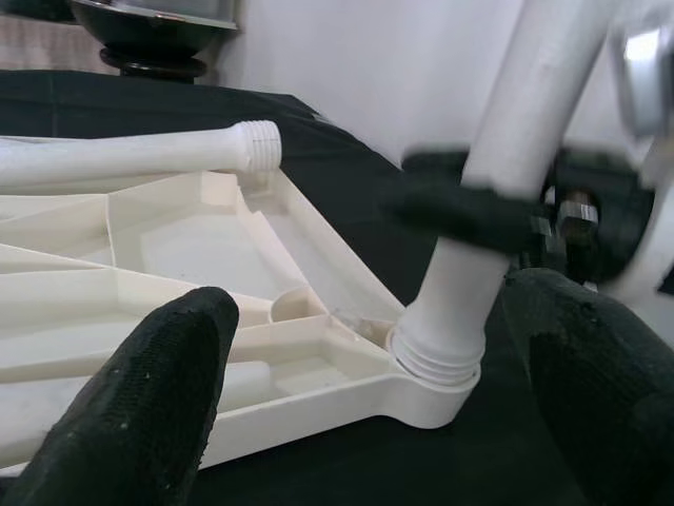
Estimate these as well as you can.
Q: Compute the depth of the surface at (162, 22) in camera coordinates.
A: Roughly 96 centimetres.
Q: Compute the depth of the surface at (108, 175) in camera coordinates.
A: Roughly 35 centimetres.
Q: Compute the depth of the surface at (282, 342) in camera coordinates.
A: Roughly 25 centimetres.
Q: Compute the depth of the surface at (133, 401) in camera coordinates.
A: Roughly 6 centimetres.
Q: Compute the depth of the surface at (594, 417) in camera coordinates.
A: Roughly 7 centimetres.
